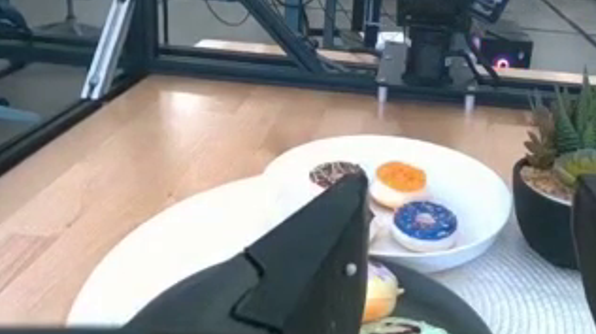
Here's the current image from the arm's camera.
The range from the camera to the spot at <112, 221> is 45.7 cm.
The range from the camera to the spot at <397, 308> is 36.3 cm.
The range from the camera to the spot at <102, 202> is 48.1 cm.
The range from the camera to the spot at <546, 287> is 39.6 cm.
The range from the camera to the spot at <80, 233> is 44.2 cm.
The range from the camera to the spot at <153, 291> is 38.6 cm.
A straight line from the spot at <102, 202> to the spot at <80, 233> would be 4.3 cm long.
